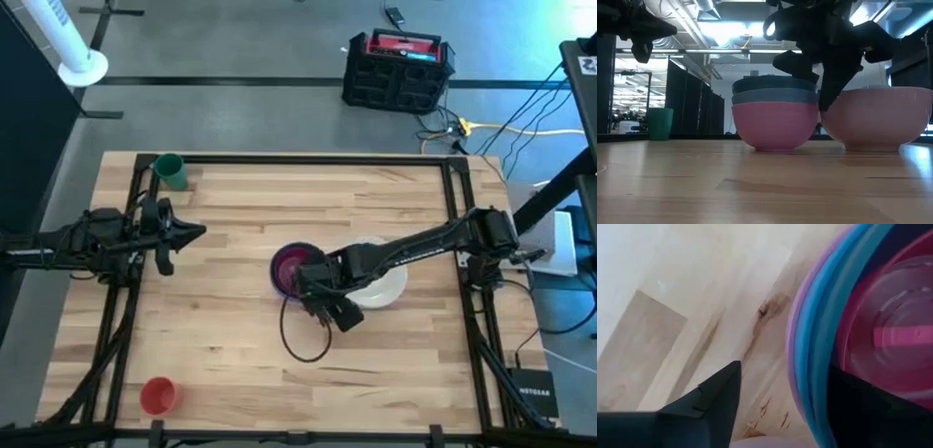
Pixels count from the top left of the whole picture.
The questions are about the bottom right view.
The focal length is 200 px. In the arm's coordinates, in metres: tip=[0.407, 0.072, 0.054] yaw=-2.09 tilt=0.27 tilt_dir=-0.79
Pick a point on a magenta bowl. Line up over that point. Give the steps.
Magenta bowl: pixel (902, 329)
Going straight down, the gripper lands at: (768, 351)
Gap right in the picture ≈ 0.088 m
Gap up in the picture ≈ 0.020 m
Picture right, in the arm's axes = (cos(yaw), sin(yaw)) = (cos(-2.09), sin(-2.09)) = (-0.496, -0.868)
Picture up, in the arm's axes = (-sin(yaw), cos(yaw)) = (0.868, -0.496)
Move = gap right × picture right + gap up × picture up = 0.088 × (-0.496, -0.868) + 0.020 × (0.868, -0.496) = (-0.026, -0.086) m
Goal = tip + move = (0.407, 0.072) + (-0.026, -0.086) = (0.381, -0.014) m
Distance to move = √((-0.026)² + (-0.086)²) = 0.090 m
Lined up to begin with (within 0.02 m)? 0.090 ≥ 0.02, so no
